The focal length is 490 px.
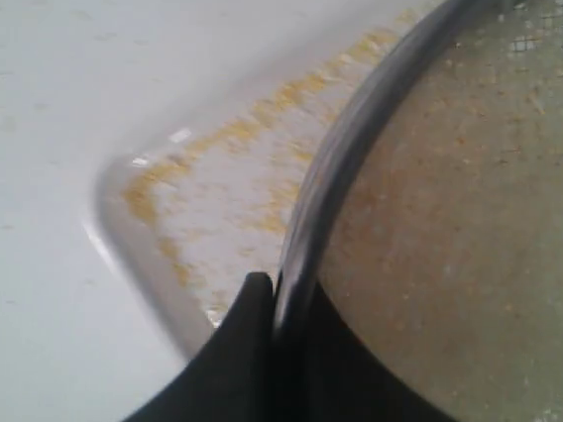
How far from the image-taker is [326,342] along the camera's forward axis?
86 mm

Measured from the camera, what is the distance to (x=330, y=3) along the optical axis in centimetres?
22.5

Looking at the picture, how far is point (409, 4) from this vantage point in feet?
0.740

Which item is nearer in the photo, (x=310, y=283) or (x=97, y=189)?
(x=310, y=283)

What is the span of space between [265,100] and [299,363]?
6.32 inches

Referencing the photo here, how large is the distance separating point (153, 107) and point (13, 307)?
0.371 feet

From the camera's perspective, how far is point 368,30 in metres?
0.226

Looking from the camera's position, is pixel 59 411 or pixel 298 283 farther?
pixel 59 411

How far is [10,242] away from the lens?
0.739 ft

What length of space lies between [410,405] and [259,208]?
16.8cm

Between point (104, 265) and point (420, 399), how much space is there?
191 mm

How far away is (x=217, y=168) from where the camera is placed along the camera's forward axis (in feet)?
0.752

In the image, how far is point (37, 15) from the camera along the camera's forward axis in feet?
0.716

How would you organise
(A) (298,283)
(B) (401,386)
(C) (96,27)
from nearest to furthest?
(B) (401,386) < (A) (298,283) < (C) (96,27)

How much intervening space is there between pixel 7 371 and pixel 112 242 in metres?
0.078

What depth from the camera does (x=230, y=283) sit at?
234 mm

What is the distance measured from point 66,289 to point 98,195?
0.047 metres

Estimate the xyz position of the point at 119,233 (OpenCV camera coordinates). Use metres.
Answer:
(-0.076, 0.010, 0.230)

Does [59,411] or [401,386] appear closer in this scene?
[401,386]

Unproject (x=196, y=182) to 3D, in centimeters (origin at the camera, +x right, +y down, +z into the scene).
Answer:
(-4.0, -1.3, 22.9)

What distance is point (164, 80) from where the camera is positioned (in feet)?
0.738

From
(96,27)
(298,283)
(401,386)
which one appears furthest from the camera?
(96,27)

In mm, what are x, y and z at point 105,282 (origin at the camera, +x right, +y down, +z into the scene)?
(-83, 34, 233)
